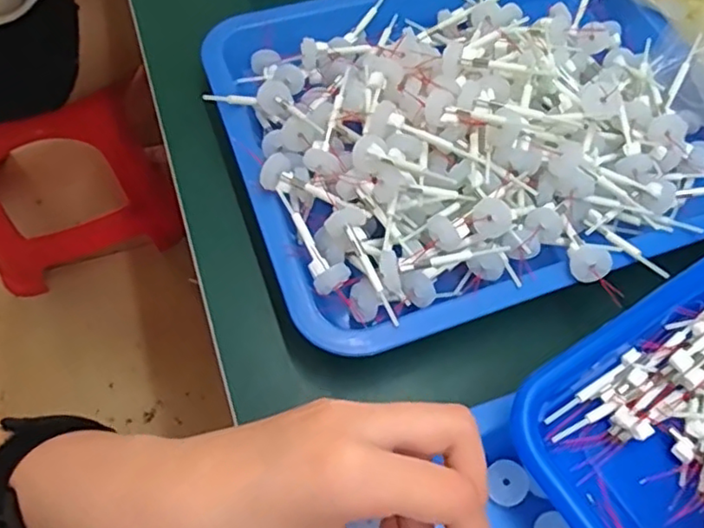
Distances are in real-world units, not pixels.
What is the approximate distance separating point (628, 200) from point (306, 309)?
0.196 m

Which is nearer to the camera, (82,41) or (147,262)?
(82,41)

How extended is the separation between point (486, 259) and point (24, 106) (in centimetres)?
70.5

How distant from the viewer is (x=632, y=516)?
28.0 centimetres

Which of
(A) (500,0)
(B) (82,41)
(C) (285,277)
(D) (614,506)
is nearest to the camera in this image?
(D) (614,506)

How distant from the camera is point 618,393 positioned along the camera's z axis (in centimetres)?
30.3

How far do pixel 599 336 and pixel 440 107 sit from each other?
15.0 centimetres

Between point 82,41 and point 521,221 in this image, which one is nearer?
point 521,221

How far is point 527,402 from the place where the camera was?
283 mm

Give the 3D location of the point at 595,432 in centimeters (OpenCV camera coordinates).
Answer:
(11.5, 7.9, 29.5)

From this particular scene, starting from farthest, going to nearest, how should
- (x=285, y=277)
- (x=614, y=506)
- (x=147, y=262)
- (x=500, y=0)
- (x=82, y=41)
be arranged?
(x=147, y=262)
(x=82, y=41)
(x=500, y=0)
(x=285, y=277)
(x=614, y=506)

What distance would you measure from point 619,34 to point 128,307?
1.045m

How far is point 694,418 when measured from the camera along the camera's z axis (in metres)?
0.289

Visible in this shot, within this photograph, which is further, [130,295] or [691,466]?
[130,295]

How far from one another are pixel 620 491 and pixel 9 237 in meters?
1.058

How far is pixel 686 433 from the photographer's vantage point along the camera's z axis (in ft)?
0.948

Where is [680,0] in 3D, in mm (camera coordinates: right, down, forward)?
(240, -193, 439)

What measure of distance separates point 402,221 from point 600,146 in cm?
14.7

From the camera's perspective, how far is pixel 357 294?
0.342 meters

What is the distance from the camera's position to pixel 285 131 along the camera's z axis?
382 mm

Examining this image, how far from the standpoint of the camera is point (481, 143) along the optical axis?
34.8 centimetres

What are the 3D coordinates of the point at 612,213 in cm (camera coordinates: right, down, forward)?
(15.4, -3.0, 36.3)

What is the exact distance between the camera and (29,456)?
0.259m
